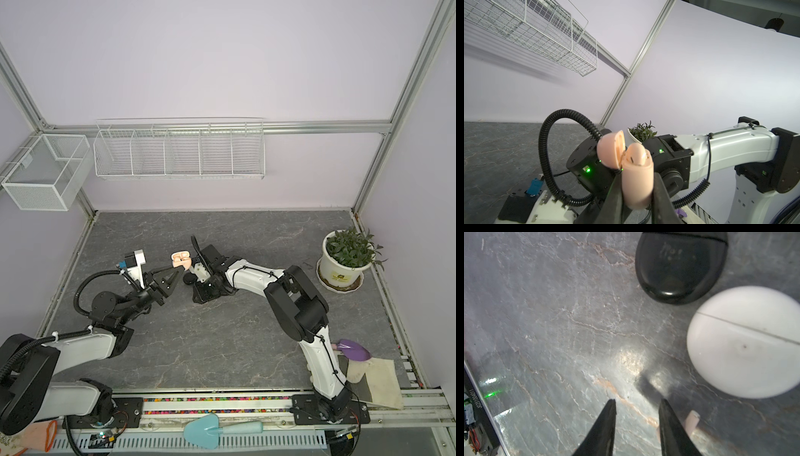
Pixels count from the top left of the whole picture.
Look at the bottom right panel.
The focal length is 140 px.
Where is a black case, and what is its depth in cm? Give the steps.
Pixel: (680, 255)
Opposite edges: (635, 256), (726, 256)
Size in pixels = 726 - 635 = 91 px
True size ≈ 4.7 cm
Distance = focal length · true size / size in pixels = 140 · 4.7 / 91 = 7.2 cm
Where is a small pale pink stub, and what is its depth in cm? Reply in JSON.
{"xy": [691, 420], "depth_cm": 9.4}
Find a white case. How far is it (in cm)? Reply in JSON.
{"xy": [752, 341], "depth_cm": 6.1}
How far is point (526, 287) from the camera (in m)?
0.17
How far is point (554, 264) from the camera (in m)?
0.14
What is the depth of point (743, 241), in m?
0.07
